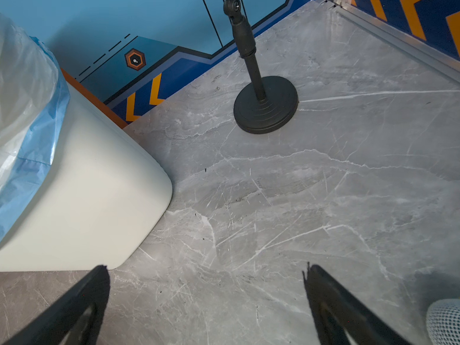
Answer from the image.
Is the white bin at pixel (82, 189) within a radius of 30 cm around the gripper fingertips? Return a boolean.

true

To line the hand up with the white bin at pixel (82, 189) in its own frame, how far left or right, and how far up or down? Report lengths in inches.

5.5 to the left, 1.7 down

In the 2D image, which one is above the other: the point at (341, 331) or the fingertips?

the fingertips

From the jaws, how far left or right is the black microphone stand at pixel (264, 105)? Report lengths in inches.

4.2 to the right

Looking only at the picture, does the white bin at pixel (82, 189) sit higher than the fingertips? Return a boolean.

true

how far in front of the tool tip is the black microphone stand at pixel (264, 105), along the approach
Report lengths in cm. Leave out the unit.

28.9

